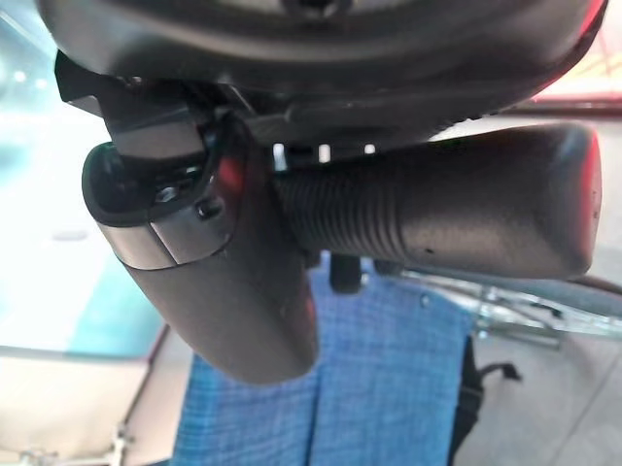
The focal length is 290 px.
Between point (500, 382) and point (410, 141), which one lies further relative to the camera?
point (500, 382)

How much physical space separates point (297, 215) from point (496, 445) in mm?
761

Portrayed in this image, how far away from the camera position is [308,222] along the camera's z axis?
0.230 feet

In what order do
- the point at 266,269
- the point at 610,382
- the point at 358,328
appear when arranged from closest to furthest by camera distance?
the point at 266,269 → the point at 358,328 → the point at 610,382

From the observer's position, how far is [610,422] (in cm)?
47.0

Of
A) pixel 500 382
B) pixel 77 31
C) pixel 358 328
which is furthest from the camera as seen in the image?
pixel 500 382

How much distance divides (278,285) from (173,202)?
2.9cm

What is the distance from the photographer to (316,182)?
7.1cm

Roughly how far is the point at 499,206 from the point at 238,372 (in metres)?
0.071

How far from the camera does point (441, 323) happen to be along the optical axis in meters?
0.353

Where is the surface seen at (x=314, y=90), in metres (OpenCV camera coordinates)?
(0.001, -0.025, 0.049)

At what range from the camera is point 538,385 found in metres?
0.559

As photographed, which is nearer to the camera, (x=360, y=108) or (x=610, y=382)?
(x=360, y=108)

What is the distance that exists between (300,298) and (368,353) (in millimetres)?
221

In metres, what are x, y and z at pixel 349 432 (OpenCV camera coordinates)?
(0.033, 0.162, 0.247)

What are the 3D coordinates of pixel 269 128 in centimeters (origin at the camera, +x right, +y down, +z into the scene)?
(-1.0, -2.7, 6.9)

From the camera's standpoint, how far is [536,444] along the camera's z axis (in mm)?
537

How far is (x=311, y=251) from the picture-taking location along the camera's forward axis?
0.077 m

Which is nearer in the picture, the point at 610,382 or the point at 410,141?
the point at 410,141

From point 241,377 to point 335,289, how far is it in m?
0.067

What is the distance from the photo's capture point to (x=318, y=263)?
0.266 feet

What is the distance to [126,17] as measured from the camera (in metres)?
0.037

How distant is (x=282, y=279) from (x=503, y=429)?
744mm
